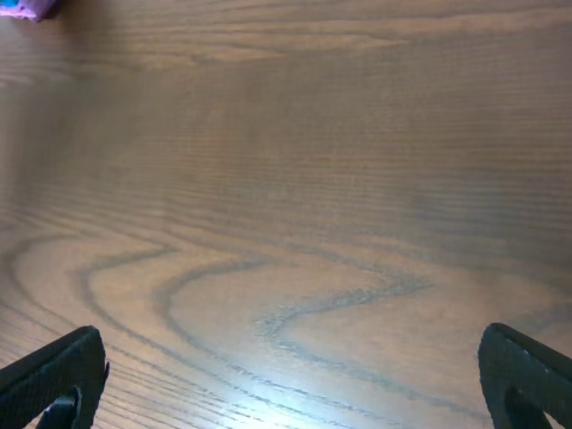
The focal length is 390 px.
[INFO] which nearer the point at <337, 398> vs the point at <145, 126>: The point at <337, 398>.
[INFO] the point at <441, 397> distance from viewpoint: 21.5 centimeters.
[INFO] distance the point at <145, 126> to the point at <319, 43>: 18.0 centimeters.
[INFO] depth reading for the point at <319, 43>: 32.1 centimeters.
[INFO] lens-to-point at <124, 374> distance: 29.9 centimeters.
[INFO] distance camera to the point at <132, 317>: 31.2 centimeters.
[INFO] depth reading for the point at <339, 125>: 29.1 centimeters.
